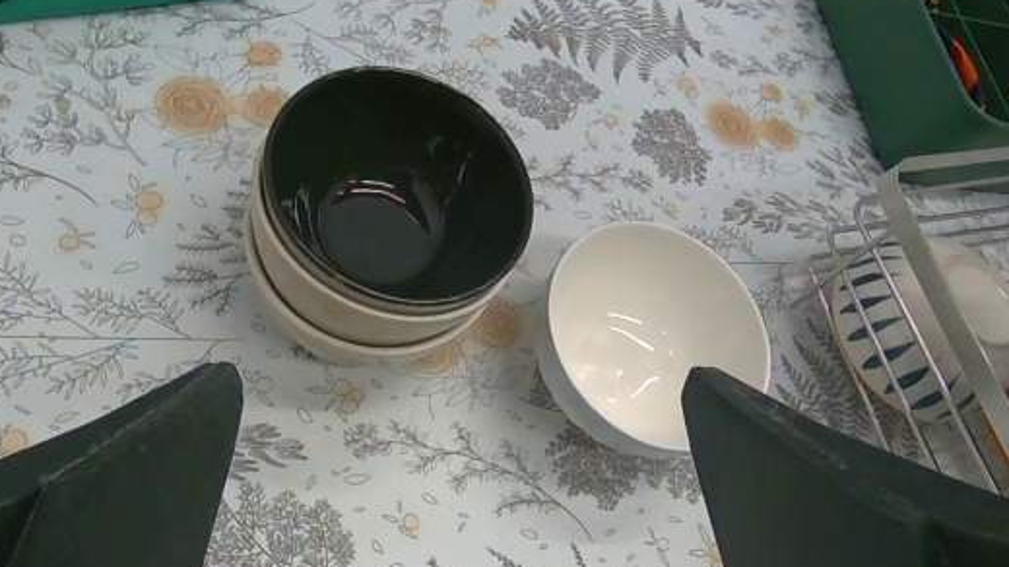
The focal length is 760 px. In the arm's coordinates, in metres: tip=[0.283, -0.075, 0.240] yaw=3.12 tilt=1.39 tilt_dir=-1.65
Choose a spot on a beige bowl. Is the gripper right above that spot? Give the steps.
Beige bowl: pixel (321, 305)
Going straight down, the gripper lands at: (308, 564)
Gap right in the image ~ -0.016 m
Gap up in the image ~ 0.082 m
Image right, in the arm's axes = (cos(yaw), sin(yaw)) = (cos(3.12), sin(3.12)) = (-1.000, 0.022)
Image up, in the arm's axes = (-sin(yaw), cos(yaw)) = (-0.022, -1.000)
Move = gap right * image right + gap up * image up = -0.016 * (-1.000, 0.022) + 0.082 * (-0.022, -1.000) = (0.014, -0.082) m
Target = tip + move = (0.283, -0.075) + (0.014, -0.082) = (0.297, -0.157) m
Distance to move = sqrt(0.014**2 + (-0.082)**2) = 0.083 m
Lined up (within 0.02 m)? 0.083 >= 0.02, so no
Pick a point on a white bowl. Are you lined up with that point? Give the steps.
White bowl: pixel (645, 305)
Going straight down, the gripper lands at: (308, 564)
Gap right in the image ~ 0.160 m
Gap up in the image ~ 0.136 m
Image right, in the arm's axes = (cos(yaw), sin(yaw)) = (cos(3.12), sin(3.12)) = (-1.000, 0.022)
Image up, in the arm's axes = (-sin(yaw), cos(yaw)) = (-0.022, -1.000)
Move = gap right * image right + gap up * image up = 0.160 * (-1.000, 0.022) + 0.136 * (-0.022, -1.000) = (-0.163, -0.132) m
Target = tip + move = (0.283, -0.075) + (-0.163, -0.132) = (0.120, -0.207) m
Distance to move = sqrt((-0.163)**2 + (-0.132)**2) = 0.210 m
Lined up (within 0.02 m)? 0.210 >= 0.02, so no
